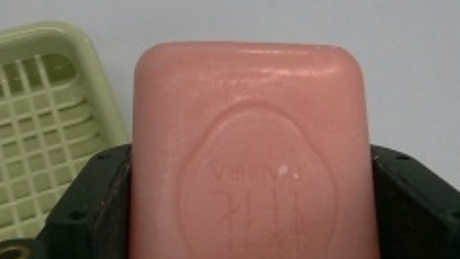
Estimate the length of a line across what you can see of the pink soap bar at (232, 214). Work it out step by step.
Physical size ≈ 4.7 cm
Opposite edges: (133, 214), (373, 214)
Apparent size = 373 - 133 = 240 px
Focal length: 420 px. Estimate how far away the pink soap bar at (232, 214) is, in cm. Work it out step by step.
Depth = focal length * physical size / apparent size = 420 * 4.7 / 240 = 8.2 cm
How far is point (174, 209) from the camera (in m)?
0.080
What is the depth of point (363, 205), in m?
0.083
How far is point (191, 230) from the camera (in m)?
0.079
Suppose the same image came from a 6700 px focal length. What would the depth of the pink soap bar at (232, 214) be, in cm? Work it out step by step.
Depth = focal length * physical size / apparent size = 6700 * 4.7 / 240 = 131.2 cm
